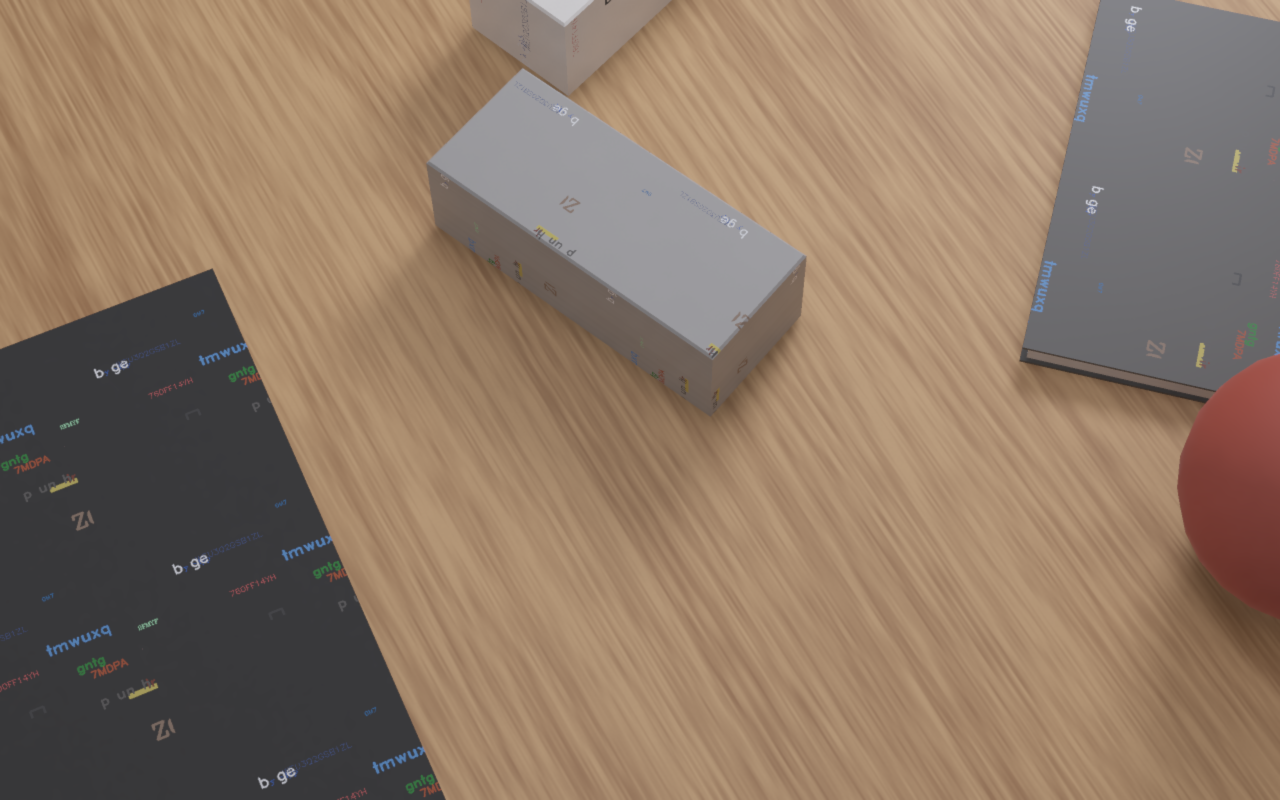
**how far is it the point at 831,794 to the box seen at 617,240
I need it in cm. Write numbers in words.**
eighteen centimetres

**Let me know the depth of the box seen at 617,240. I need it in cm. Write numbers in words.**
seventy-five centimetres

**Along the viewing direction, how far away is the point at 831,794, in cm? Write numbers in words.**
seventy centimetres

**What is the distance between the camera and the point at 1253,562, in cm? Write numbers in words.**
sixty-nine centimetres

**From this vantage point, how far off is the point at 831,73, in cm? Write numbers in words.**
eighty-three centimetres

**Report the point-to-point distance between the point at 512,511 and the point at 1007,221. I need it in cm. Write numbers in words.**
nineteen centimetres

